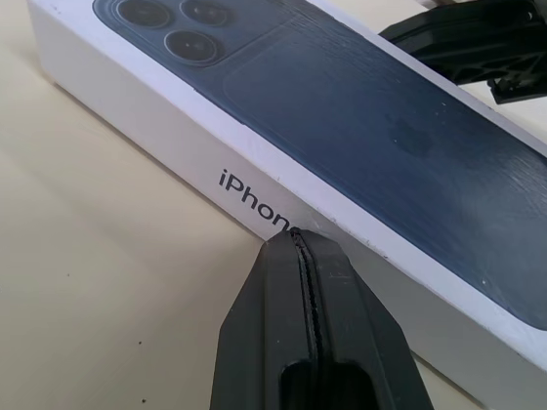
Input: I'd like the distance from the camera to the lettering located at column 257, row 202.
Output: The depth of the lettering located at column 257, row 202 is 101 mm.
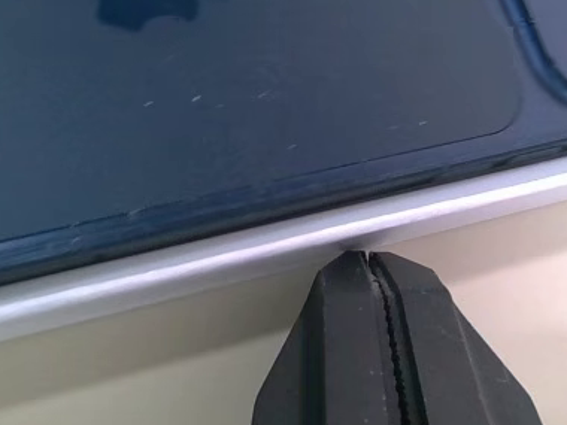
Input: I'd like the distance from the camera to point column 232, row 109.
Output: The depth of point column 232, row 109 is 85 mm.
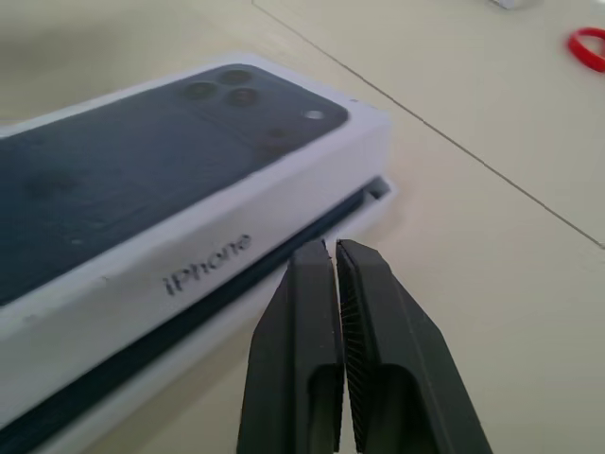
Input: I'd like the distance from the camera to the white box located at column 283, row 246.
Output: The depth of the white box located at column 283, row 246 is 121 mm.
